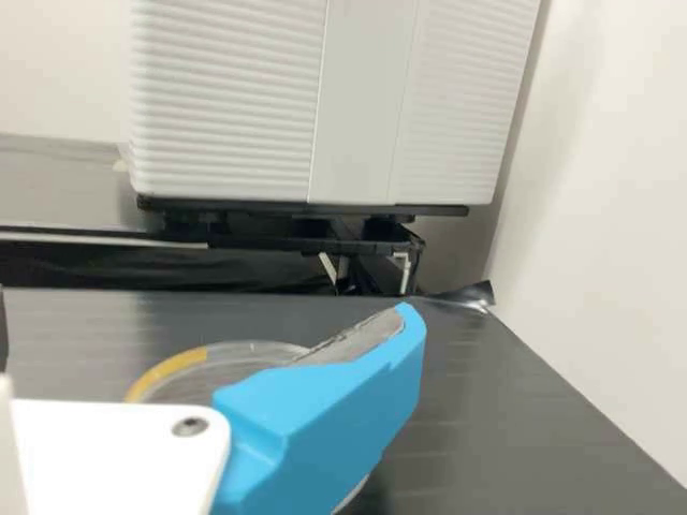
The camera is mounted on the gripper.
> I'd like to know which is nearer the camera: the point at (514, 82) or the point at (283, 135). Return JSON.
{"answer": "point at (283, 135)"}
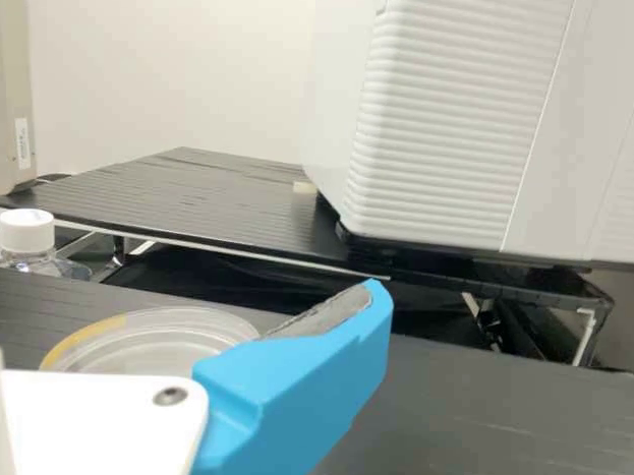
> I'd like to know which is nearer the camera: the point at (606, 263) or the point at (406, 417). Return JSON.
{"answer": "point at (406, 417)"}
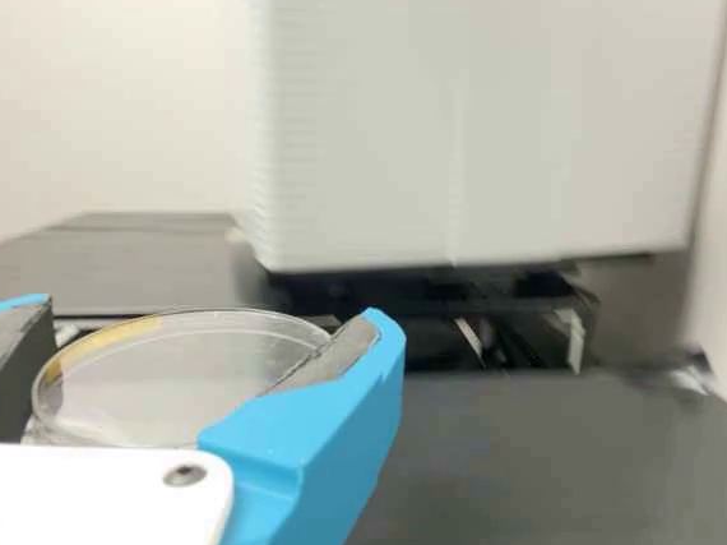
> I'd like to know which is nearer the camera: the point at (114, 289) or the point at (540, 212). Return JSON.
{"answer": "point at (540, 212)"}
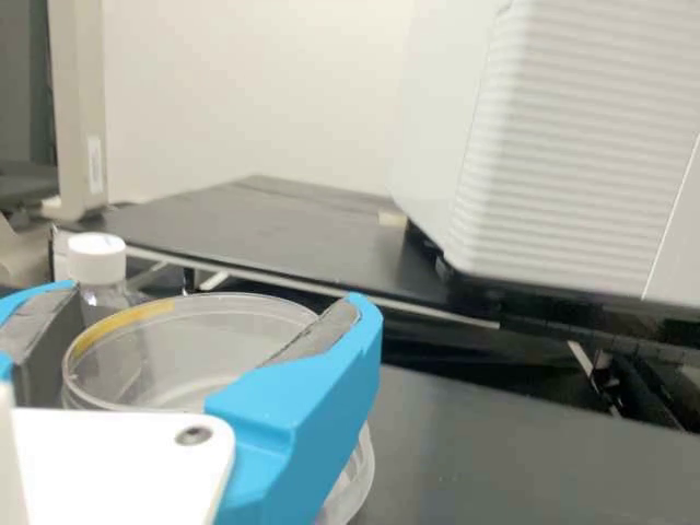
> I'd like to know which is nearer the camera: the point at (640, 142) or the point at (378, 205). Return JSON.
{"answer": "point at (640, 142)"}
